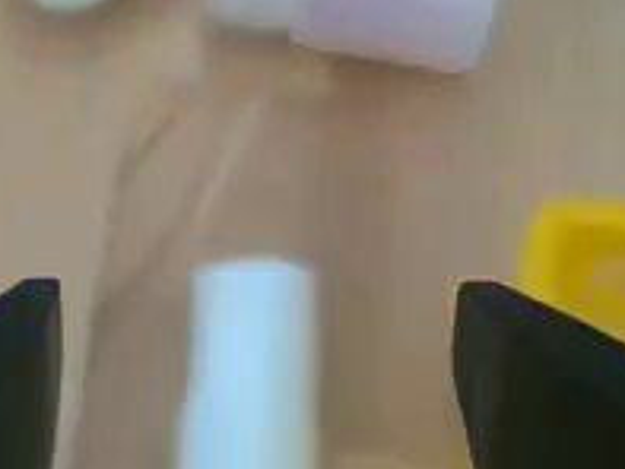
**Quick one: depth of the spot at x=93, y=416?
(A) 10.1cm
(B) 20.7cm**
B

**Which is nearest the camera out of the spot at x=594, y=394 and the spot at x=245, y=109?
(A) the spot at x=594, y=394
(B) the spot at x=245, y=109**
A

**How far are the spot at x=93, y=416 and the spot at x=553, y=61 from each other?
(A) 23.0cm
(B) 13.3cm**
B

